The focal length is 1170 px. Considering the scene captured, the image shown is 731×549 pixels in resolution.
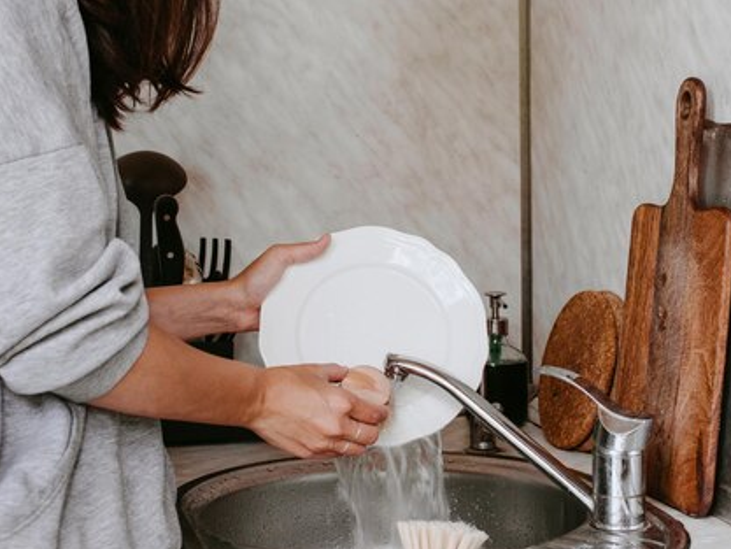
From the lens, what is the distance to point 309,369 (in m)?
1.17

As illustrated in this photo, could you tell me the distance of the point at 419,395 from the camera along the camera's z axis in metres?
1.36

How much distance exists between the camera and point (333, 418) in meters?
1.10

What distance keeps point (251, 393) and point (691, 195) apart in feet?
1.77

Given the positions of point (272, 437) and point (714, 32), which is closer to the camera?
point (272, 437)

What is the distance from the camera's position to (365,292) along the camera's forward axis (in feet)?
4.60

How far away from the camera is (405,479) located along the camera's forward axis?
1.44 m

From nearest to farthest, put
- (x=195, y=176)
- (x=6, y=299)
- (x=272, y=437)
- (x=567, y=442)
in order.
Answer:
(x=6, y=299), (x=272, y=437), (x=567, y=442), (x=195, y=176)

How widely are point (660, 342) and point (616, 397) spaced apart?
14 centimetres

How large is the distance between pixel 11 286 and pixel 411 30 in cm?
115

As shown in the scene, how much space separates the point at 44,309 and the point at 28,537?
21 centimetres

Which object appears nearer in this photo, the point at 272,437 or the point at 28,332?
the point at 28,332

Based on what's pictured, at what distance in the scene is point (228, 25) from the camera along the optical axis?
5.92 ft

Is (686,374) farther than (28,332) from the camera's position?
Yes

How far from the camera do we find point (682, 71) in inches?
55.3

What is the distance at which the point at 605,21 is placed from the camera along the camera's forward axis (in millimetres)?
1617

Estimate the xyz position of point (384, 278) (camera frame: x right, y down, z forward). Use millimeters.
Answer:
(23, 4, 1404)

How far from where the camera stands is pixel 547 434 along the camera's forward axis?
159 cm

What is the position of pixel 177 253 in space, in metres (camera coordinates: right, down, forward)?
(-0.26, -0.03, 1.62)

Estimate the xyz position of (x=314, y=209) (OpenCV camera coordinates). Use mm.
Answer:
(-80, -102, 1854)

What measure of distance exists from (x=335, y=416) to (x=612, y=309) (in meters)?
0.52

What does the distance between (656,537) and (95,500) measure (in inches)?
21.7

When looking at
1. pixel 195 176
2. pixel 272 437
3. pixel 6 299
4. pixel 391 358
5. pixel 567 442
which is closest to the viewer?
pixel 6 299
